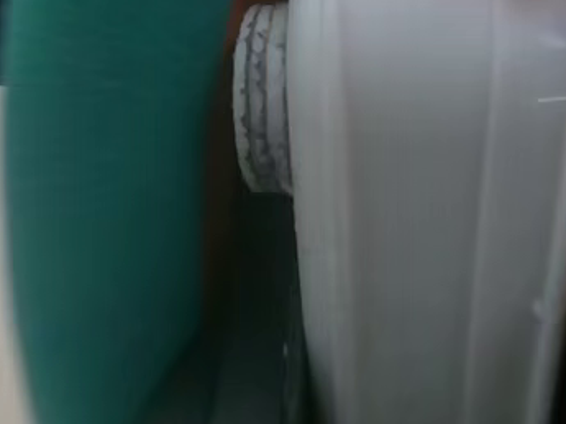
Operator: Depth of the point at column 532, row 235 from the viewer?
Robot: The depth is 6.0 cm.
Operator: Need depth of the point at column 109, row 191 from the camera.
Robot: Its depth is about 6.8 cm.
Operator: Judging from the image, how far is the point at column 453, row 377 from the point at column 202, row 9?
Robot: Roughly 4.5 cm in a straight line.
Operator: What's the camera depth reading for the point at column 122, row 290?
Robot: It's roughly 7.0 cm from the lens.
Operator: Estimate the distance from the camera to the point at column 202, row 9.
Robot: Depth: 6.5 cm.
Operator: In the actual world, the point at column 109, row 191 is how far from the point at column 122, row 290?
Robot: About 1.1 cm, straight-line.
